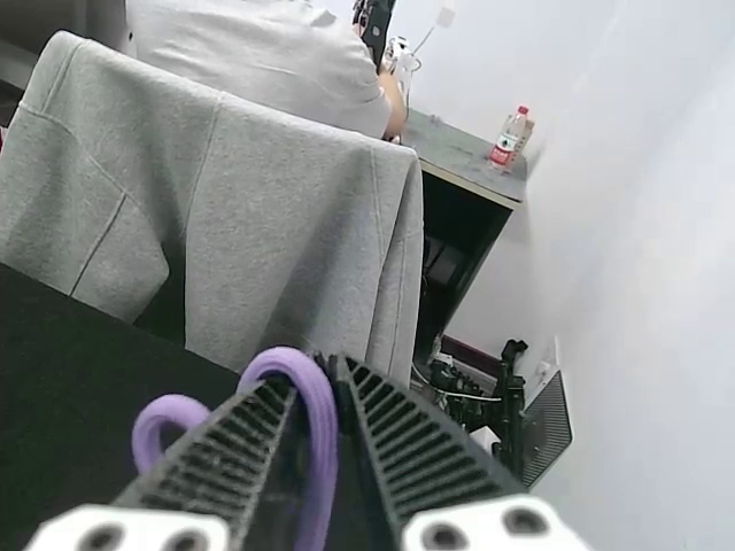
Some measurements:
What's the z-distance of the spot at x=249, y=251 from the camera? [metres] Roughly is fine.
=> about 0.7 m
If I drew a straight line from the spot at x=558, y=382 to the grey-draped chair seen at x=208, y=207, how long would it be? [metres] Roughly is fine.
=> about 1.1 m
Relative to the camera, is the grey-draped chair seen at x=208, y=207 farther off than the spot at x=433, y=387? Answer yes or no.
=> no
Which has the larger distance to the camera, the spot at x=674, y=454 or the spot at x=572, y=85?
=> the spot at x=572, y=85
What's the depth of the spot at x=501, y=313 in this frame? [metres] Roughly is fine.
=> about 1.9 m
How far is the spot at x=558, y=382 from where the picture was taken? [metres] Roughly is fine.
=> about 1.4 m
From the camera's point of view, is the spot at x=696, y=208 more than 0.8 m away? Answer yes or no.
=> yes
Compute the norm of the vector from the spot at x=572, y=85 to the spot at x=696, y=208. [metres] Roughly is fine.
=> about 0.8 m
